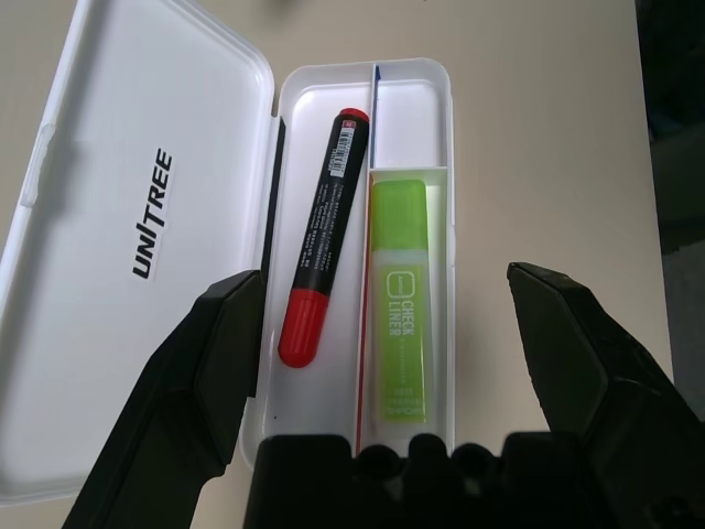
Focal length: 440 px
The red marker seen at 304,319, length end to end?
125 mm
What's the grasp width for the red marker seen at 304,319?
17 mm
How much distance separates the camera from the red marker seen at 304,319?
187 mm
